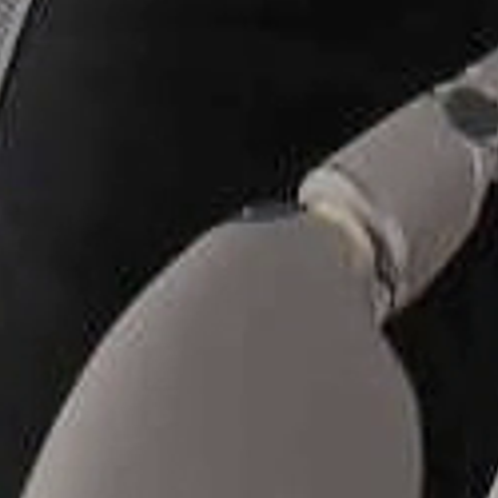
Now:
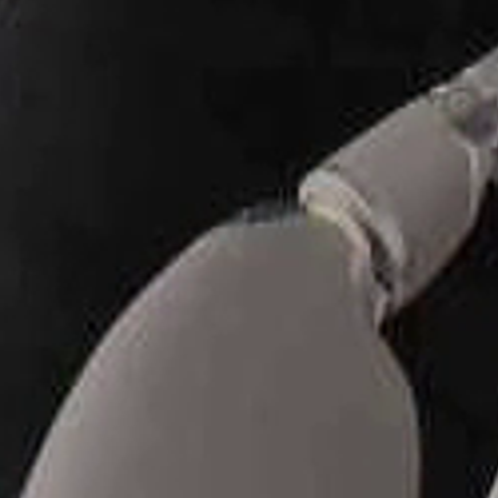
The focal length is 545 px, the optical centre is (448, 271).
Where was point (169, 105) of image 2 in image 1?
[207, 136]
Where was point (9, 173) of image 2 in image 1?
[46, 209]
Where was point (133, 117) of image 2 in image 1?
[171, 149]
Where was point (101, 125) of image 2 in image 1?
[138, 158]
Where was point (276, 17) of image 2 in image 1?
[313, 44]
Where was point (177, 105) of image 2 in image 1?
[215, 136]
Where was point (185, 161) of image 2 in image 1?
[226, 191]
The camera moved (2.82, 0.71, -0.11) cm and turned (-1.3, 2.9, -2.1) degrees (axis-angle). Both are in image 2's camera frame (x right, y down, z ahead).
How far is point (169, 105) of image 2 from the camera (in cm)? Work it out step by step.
In image 1: (207, 136)
Lens distortion: too large to triangulate
Depth by eye ≈ 82.2 cm
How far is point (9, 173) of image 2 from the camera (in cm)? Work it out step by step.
In image 1: (46, 209)
Lens distortion: too large to triangulate
Depth by eye ≈ 89.3 cm
